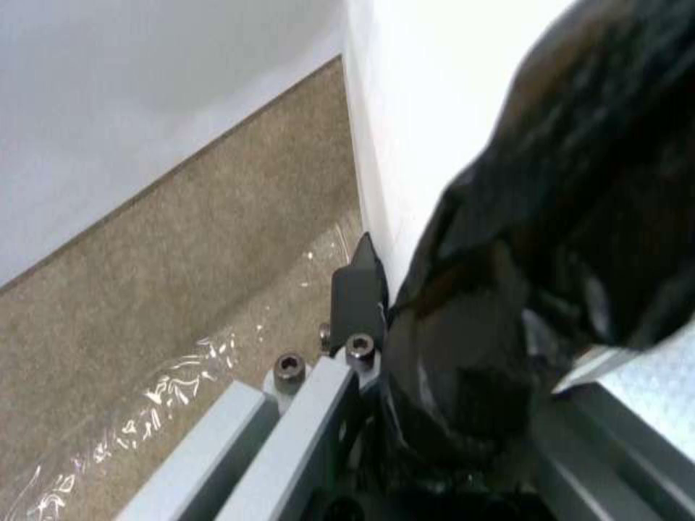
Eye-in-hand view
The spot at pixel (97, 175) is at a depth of 327 millimeters.
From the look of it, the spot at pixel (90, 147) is 303 millimeters from the camera.
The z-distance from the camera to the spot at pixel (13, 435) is 320 millimeters.
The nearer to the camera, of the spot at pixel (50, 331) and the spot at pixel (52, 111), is the spot at pixel (52, 111).
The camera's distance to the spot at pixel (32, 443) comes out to 322 millimeters.
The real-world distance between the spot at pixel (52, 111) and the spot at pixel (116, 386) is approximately 201 millimeters.
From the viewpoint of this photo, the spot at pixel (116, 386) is 352 millimeters away.
